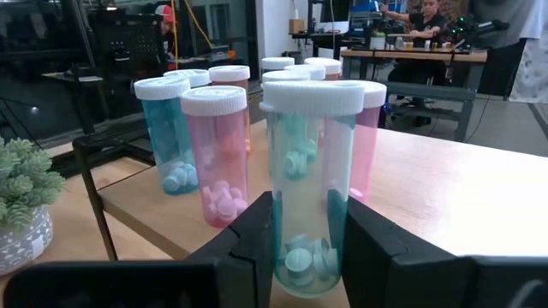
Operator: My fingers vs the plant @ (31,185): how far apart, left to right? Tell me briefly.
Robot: Looks like 10.1 inches to the left.
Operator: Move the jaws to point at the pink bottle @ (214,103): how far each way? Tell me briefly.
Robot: About 1.3 inches to the left and 1.5 inches up.
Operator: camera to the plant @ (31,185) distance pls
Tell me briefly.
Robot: 10.6 inches.
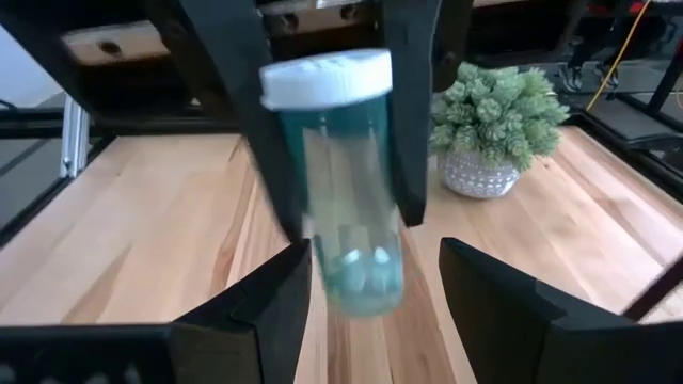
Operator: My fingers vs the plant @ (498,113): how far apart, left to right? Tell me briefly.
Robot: Looks like 5.1 inches to the right.
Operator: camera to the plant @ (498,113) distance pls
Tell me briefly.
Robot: 12.7 inches.
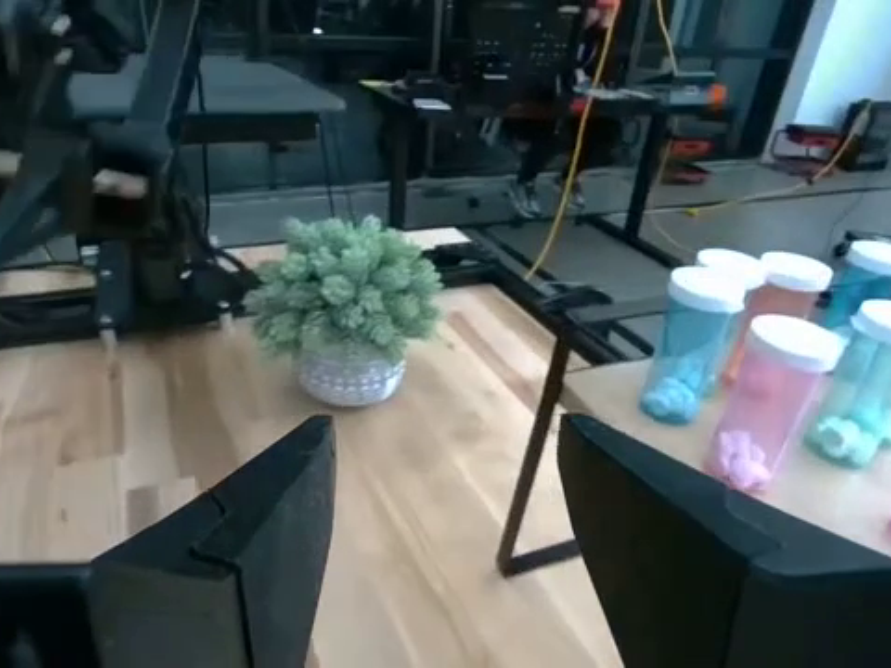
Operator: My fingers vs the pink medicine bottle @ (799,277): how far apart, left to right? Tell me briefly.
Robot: Looks like 6.0 inches to the right.
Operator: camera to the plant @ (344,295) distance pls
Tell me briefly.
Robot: 16.4 inches.
